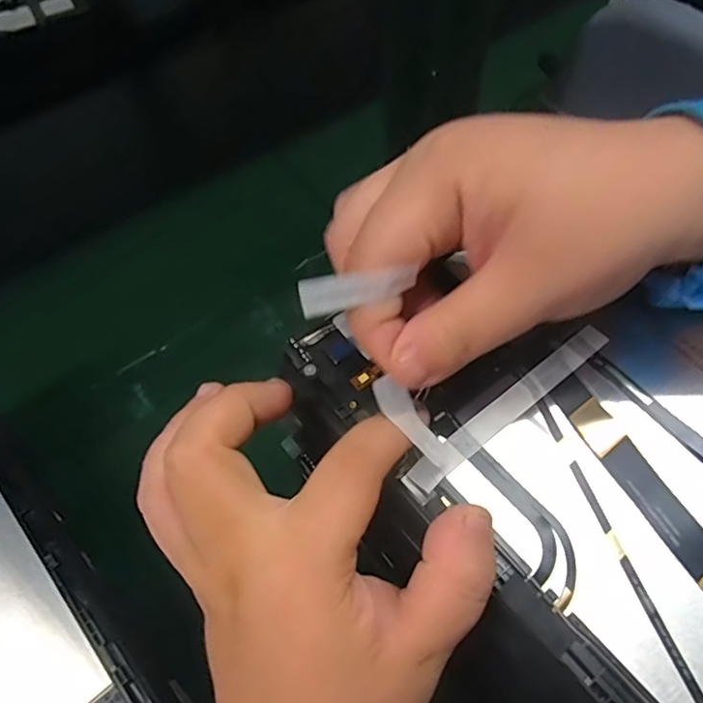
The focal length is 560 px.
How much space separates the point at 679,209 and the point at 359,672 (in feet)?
0.504

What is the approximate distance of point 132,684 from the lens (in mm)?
210

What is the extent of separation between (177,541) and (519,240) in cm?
13.2

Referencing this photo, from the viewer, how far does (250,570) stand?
15.4 cm

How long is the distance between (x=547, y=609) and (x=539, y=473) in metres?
0.044

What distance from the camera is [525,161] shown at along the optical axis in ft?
0.508

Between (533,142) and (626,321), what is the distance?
0.099 metres

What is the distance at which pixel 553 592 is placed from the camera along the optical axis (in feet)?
0.513

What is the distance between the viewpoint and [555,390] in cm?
19.6

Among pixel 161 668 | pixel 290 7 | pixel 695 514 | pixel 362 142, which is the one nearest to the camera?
pixel 695 514

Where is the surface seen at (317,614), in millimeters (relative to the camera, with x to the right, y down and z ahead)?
(-9, 71, 144)

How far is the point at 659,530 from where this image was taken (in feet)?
0.544

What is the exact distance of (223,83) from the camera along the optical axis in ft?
2.505

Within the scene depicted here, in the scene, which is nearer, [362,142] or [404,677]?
[404,677]

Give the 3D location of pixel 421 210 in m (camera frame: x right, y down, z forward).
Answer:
(0.019, -0.038, 0.156)

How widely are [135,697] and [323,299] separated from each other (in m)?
0.172

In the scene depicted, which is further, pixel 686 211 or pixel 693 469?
pixel 693 469

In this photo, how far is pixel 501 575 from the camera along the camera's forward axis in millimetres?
159

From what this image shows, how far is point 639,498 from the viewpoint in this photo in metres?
0.172

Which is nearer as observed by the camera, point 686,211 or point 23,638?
point 686,211

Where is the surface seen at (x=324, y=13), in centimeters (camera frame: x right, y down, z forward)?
(-3.2, -42.7, 76.4)

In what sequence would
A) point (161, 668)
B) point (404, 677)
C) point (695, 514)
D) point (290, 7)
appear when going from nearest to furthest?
point (404, 677), point (695, 514), point (161, 668), point (290, 7)

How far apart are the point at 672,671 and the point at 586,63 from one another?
36.2 cm
